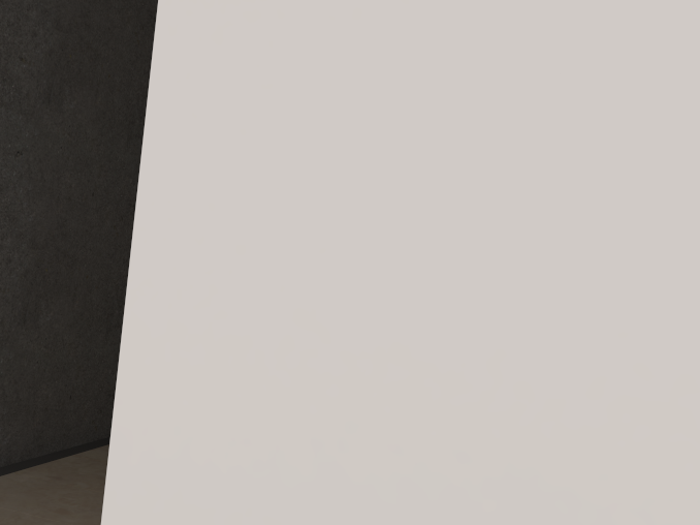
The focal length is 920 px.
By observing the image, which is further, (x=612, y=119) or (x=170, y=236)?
(x=170, y=236)

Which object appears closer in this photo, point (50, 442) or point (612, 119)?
point (612, 119)

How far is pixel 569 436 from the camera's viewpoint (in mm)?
1500

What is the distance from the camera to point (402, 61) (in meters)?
1.61

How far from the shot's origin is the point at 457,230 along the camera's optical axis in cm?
157

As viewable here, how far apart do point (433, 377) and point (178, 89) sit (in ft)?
2.43

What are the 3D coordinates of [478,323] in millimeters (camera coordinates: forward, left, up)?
(1557, -219, -104)

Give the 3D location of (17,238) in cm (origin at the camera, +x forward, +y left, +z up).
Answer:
(410, 147, 11)

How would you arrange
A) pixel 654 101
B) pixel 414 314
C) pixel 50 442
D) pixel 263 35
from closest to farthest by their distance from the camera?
pixel 654 101 < pixel 414 314 < pixel 263 35 < pixel 50 442

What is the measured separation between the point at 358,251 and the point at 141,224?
0.46 m

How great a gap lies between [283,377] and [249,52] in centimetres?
61

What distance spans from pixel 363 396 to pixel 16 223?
290 centimetres

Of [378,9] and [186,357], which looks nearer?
[378,9]

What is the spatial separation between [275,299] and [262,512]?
387mm

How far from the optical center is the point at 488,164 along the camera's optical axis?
5.10 ft

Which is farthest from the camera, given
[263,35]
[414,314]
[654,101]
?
[263,35]

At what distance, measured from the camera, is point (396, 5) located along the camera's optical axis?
1.62m

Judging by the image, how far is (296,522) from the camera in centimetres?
168

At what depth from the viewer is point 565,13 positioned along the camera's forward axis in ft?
4.94

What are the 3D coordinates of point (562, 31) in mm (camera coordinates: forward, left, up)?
(1510, -357, 388)

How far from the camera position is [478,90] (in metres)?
1.56

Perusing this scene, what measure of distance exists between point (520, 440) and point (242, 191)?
678mm

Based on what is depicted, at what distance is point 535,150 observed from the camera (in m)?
1.52
